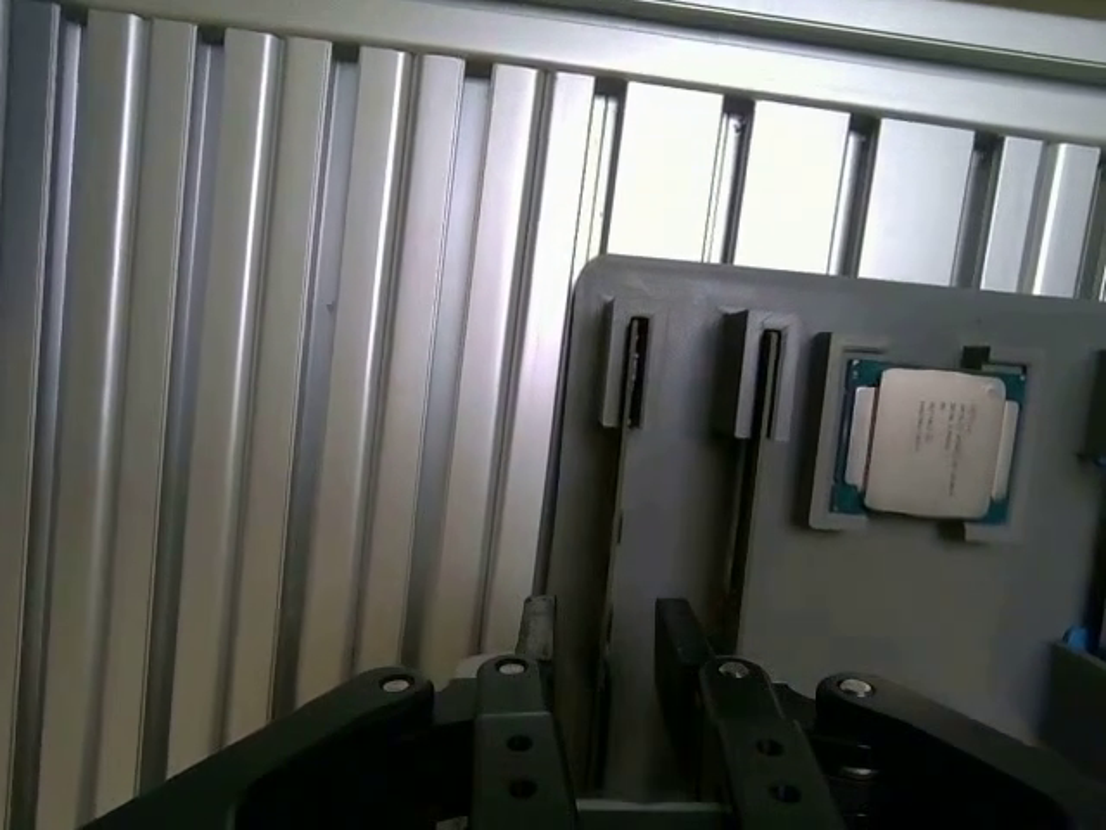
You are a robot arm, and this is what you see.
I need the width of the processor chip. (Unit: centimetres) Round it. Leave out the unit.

5

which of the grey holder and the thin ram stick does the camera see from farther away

grey holder

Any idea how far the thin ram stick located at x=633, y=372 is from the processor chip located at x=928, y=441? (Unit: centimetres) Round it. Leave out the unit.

9

